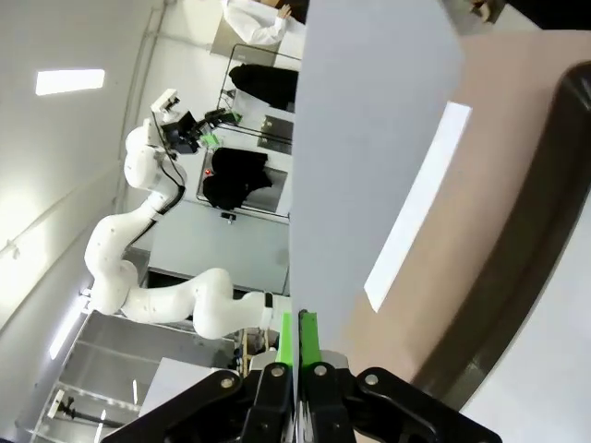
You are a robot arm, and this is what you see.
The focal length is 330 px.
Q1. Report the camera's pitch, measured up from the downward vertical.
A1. About 79 degrees.

